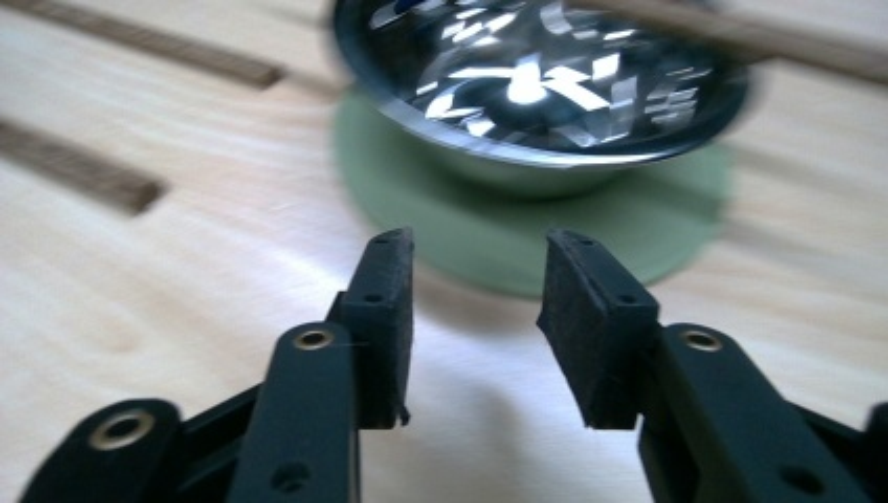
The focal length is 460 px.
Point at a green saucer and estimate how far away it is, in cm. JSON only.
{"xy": [652, 212], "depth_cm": 16.4}
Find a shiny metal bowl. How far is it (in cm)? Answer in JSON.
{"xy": [553, 97], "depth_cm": 17.4}
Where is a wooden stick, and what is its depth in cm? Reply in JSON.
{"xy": [109, 181], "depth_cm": 16.0}
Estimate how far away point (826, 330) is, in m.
0.145
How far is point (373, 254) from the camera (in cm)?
8.8
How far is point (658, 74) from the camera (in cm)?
16.6
